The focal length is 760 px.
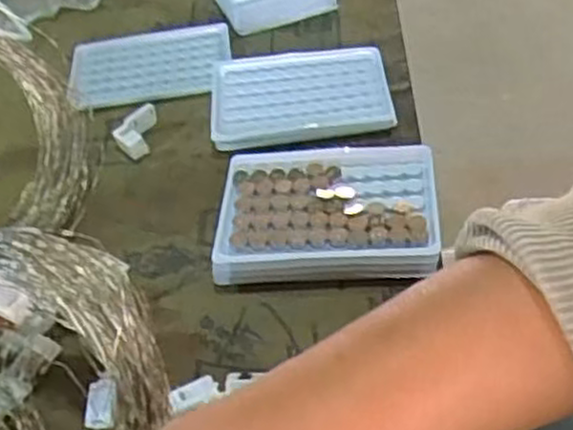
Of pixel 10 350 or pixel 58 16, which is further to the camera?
pixel 58 16

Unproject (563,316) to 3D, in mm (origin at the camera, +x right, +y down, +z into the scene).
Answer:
(107, 39, 282)

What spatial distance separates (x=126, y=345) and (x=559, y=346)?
0.191 m

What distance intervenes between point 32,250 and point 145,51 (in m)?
0.344

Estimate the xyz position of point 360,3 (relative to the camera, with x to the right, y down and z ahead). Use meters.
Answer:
(0.068, -0.189, 0.686)

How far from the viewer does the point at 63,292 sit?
0.350 metres

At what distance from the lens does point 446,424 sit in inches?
11.60

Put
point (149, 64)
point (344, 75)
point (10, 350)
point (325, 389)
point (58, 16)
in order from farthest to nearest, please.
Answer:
point (58, 16)
point (149, 64)
point (344, 75)
point (10, 350)
point (325, 389)

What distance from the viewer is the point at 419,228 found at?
0.432 m

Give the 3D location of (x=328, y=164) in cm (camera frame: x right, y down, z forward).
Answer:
(2.7, -3.2, 48.4)

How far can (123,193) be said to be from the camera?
0.536 m

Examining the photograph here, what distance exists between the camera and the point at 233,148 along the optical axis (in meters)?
0.546

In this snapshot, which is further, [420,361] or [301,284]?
[301,284]

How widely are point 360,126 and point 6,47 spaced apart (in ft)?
0.764

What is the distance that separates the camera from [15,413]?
0.393 meters

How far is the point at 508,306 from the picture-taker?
297mm

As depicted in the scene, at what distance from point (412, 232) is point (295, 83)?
0.201 m

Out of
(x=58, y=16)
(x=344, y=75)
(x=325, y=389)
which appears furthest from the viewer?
(x=58, y=16)

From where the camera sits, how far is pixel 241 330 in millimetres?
431

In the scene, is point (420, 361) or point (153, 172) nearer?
point (420, 361)

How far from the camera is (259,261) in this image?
1.423 feet

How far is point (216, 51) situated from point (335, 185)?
239 millimetres
